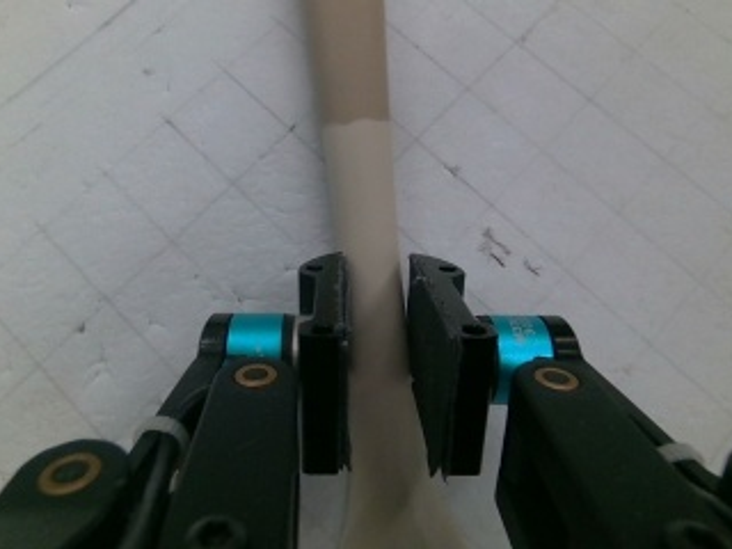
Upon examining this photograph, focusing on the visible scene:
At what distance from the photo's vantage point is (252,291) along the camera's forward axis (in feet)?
0.364

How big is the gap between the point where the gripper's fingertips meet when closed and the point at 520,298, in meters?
0.034

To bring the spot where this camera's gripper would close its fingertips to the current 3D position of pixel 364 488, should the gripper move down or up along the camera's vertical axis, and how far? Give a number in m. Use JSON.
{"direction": "down", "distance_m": 0.031}

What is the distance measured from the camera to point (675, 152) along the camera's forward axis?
127 mm

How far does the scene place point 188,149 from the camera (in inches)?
4.61

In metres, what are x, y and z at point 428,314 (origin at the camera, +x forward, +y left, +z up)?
(0.083, -0.010, -0.007)

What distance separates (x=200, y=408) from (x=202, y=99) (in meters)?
0.084

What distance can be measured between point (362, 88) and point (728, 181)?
92mm

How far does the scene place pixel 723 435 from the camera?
0.112 m

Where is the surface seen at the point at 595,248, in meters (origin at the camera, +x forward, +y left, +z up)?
(0.120, -0.053, 0.006)

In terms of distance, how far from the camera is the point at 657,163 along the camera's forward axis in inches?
4.95

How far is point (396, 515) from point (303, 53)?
0.108 metres

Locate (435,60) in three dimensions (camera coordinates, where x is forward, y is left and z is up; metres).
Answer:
(0.127, -0.017, 0.054)

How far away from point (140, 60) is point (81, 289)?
6.0cm

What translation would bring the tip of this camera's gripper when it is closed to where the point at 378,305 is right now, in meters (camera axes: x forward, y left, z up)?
(-0.018, -0.001, 0.002)

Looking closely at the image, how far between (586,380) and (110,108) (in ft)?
0.389

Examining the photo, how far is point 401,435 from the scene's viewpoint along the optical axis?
0.092 metres

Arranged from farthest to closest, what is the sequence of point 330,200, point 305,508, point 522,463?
point 330,200 > point 305,508 > point 522,463

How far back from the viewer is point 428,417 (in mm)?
84

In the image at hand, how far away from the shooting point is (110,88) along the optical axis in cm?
11.9

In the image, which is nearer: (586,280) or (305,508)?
(305,508)

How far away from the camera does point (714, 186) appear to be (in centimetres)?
12.5

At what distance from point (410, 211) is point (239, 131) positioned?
46mm

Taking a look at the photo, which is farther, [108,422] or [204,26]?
[204,26]

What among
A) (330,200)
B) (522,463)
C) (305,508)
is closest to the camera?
(522,463)

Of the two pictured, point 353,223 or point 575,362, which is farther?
point 353,223

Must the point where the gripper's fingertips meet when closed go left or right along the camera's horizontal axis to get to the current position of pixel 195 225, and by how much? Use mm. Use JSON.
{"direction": "left", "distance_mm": 41}
